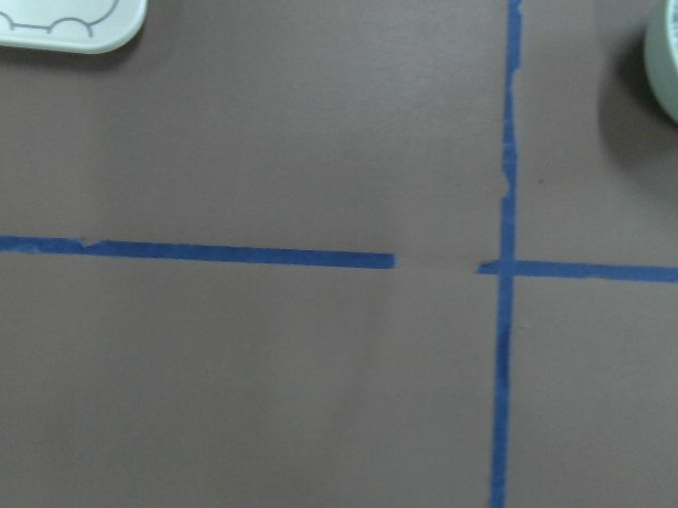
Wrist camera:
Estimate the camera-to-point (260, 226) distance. 323 millimetres.
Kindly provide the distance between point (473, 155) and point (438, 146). 24 millimetres.
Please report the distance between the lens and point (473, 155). 332 millimetres.
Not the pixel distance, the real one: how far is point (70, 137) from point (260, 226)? 133 millimetres.
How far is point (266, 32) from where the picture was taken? 333 millimetres.
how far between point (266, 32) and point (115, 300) 196 millimetres.
